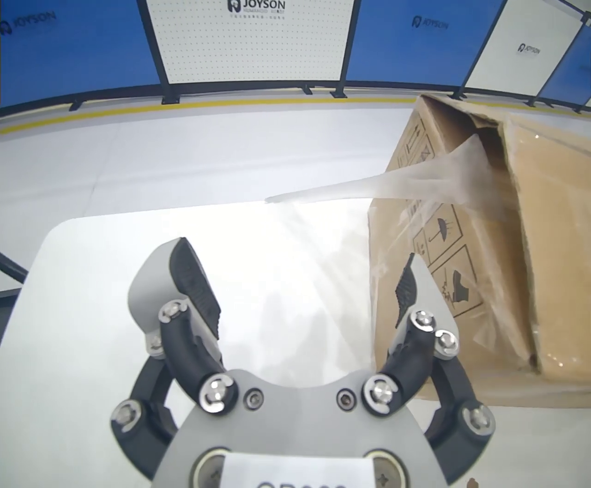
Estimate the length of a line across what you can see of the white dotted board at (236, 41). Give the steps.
Physical size ≈ 144.4 cm
Endpoints: (157, 41), (346, 41)
Size in the image = 346 − 157 = 189 px
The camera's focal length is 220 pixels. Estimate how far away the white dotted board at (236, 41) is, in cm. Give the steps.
Distance = focal length × physical size ÷ size in the image = 220 × 144.4 ÷ 189 = 168.1 cm
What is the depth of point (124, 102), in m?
1.690
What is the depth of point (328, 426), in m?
0.053
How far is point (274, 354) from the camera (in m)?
0.215
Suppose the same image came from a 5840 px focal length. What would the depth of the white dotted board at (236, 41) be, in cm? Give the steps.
Distance = focal length × physical size ÷ size in the image = 5840 × 144.4 ÷ 189 = 4461.9 cm
